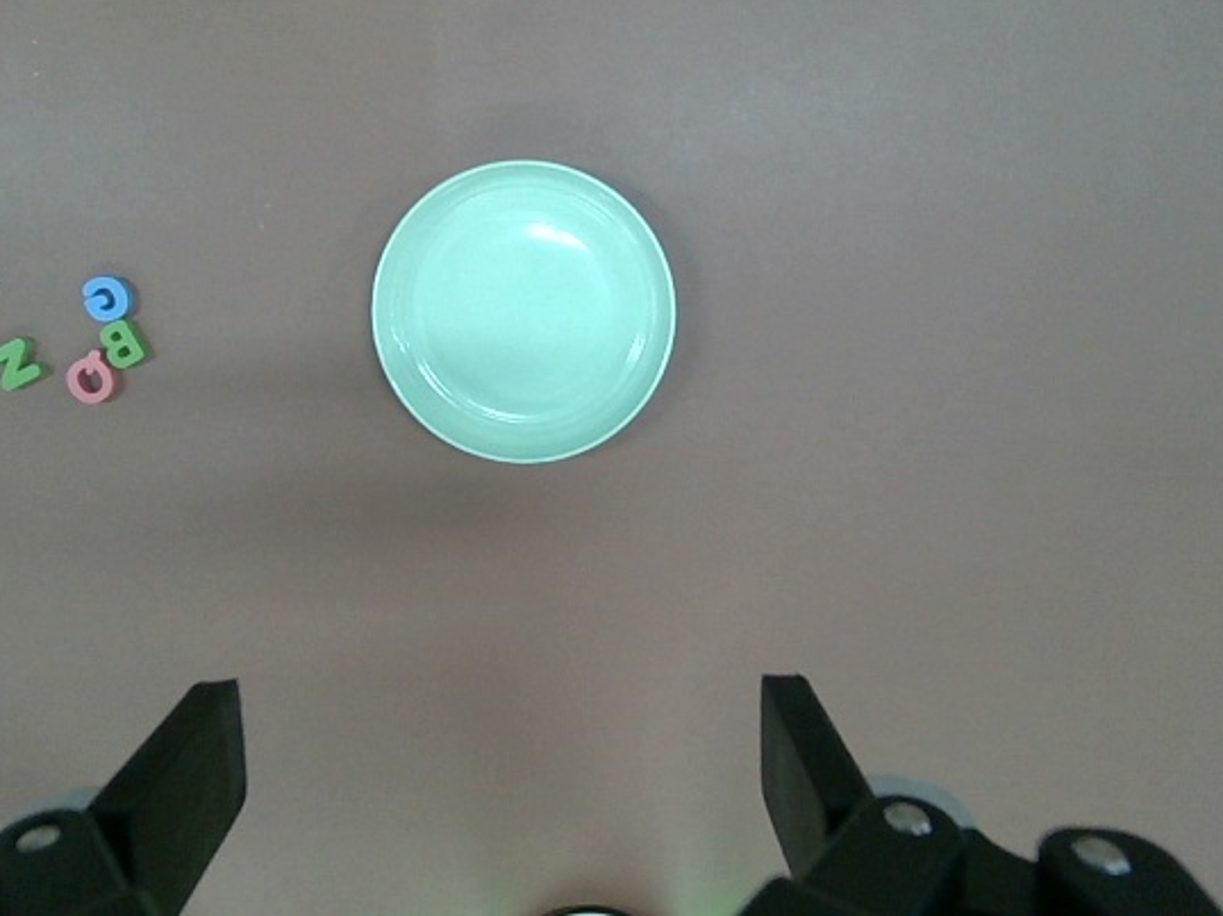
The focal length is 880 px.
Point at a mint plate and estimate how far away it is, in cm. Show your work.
Pixel: (526, 312)
Edges: (371, 313), (676, 313)
Apparent size = 676 - 371 = 305 px
Real size ~ 19.9 cm
Depth = focal length * real size / apparent size = 880 * 19.9 / 305 = 57.4 cm
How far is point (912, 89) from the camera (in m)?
0.56
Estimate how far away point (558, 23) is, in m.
0.56
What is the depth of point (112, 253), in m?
0.60
